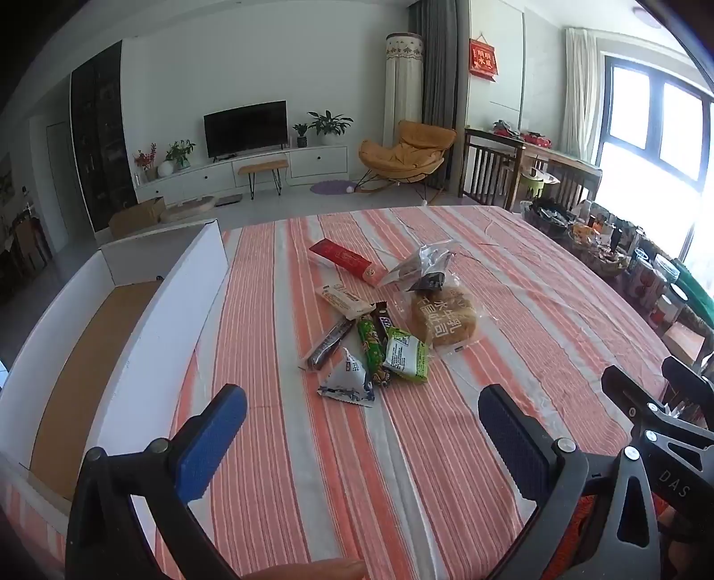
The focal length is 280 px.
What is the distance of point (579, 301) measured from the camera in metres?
0.410

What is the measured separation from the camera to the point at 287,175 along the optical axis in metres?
2.495

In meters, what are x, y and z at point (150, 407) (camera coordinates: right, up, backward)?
(-0.209, -0.100, -0.201)

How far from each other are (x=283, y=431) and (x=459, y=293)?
0.266 meters

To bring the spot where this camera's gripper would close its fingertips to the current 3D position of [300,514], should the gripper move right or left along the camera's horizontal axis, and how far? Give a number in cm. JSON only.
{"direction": "left", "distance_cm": 5.1}

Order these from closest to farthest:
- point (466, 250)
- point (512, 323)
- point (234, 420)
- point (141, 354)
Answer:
point (234, 420) → point (141, 354) → point (512, 323) → point (466, 250)

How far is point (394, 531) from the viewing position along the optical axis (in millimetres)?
173

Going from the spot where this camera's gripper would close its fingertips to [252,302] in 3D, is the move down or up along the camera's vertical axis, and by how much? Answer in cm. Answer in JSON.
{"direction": "up", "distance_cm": 4.0}

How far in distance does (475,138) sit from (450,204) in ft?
2.347

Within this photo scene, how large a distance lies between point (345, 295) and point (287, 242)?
245 mm

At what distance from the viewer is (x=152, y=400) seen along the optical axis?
0.679 feet

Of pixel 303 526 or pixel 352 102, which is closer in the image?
pixel 303 526

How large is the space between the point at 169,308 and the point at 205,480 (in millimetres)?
268

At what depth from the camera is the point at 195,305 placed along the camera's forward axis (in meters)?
0.334

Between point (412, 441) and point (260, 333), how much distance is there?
0.234 m

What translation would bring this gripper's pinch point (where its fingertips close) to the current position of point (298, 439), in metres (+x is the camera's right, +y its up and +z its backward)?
(-0.061, -0.095, -0.112)

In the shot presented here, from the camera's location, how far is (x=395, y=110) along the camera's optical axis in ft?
7.456

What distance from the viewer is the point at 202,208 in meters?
2.170

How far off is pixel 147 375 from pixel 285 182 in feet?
8.990

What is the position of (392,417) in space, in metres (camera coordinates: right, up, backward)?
(0.033, -0.113, -0.264)

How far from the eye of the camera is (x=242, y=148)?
91.15 inches

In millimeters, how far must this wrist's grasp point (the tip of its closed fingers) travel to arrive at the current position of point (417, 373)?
167

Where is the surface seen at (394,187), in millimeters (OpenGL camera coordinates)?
(333, 1180, -2534)

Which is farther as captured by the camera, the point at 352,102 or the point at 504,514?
the point at 352,102

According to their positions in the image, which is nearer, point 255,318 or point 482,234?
point 255,318

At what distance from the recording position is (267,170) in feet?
7.396

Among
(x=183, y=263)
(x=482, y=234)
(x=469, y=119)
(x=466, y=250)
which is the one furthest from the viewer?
(x=469, y=119)
